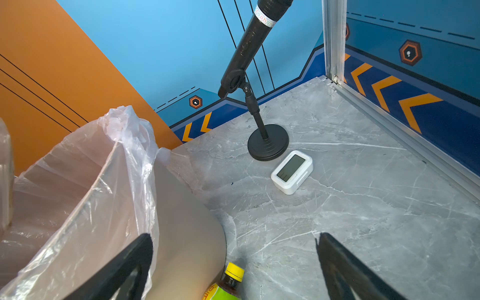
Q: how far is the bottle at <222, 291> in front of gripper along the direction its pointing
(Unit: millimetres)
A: 75
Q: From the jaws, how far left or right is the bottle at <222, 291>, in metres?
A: left: 0.016
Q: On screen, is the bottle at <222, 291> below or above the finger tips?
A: below
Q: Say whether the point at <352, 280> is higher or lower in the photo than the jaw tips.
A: lower
